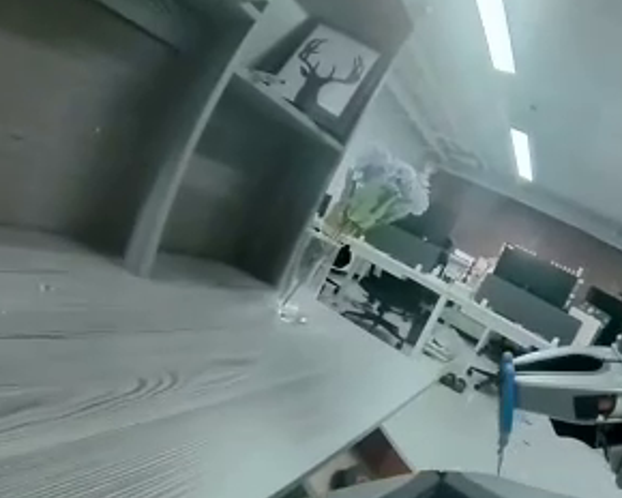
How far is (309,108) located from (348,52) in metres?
0.136

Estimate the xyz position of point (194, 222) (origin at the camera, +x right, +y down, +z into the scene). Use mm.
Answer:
(-202, -49, 599)

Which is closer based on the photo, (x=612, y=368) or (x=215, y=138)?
(x=612, y=368)

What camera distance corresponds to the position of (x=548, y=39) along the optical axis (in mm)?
1926

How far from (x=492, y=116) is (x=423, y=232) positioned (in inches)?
81.07

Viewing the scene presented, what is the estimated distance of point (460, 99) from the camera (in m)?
3.562

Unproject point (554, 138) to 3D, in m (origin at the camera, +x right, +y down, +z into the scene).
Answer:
(2.597, -1.415, 2.978)

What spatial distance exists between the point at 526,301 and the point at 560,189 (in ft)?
10.285

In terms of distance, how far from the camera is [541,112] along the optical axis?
9.077ft

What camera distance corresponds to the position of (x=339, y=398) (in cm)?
31.7

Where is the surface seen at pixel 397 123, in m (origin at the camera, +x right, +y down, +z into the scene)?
(1.138, -1.831, 4.548)

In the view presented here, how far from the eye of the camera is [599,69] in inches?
69.93

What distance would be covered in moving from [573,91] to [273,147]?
3028 mm

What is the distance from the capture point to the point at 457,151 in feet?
15.723

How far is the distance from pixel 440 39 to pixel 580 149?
6.335 feet

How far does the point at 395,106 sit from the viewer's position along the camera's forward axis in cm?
434.1

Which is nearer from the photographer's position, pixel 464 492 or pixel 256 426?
pixel 464 492

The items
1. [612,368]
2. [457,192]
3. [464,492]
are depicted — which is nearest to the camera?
[464,492]

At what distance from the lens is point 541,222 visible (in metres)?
4.154

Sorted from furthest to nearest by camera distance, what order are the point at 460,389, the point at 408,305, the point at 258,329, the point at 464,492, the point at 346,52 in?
the point at 408,305
the point at 460,389
the point at 346,52
the point at 258,329
the point at 464,492

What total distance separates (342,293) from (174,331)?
330.8 centimetres

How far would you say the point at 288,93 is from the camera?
538mm

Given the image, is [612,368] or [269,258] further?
[269,258]
